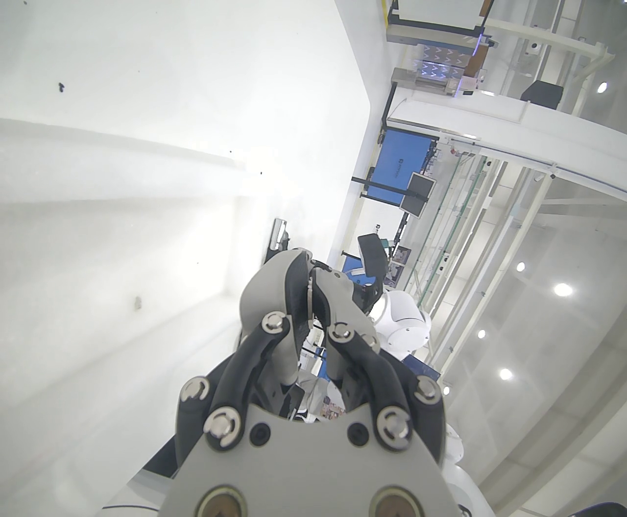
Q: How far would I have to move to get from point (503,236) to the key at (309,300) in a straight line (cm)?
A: I get 576.8 centimetres.
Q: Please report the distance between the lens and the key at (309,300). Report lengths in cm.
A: I'd say 12.1 centimetres.
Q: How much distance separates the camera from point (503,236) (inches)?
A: Maybe 174.1 inches.
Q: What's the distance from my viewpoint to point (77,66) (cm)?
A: Close to 10.1 centimetres.
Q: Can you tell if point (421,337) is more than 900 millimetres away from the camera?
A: no
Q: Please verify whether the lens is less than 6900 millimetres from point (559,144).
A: yes
